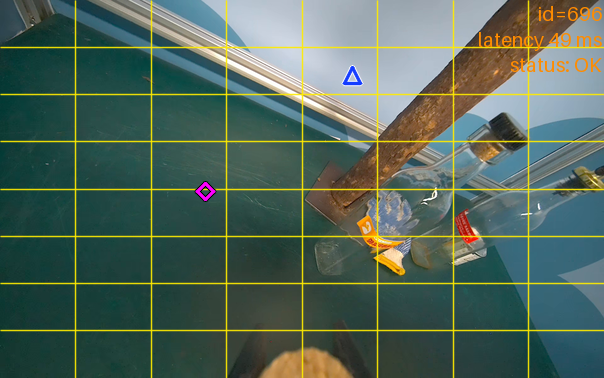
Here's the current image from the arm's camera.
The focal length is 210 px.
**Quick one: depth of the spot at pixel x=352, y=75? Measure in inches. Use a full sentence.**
The camera sees the spot at pixel x=352, y=75 at a depth of 17.8 in.

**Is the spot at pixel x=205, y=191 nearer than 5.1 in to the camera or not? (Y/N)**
N

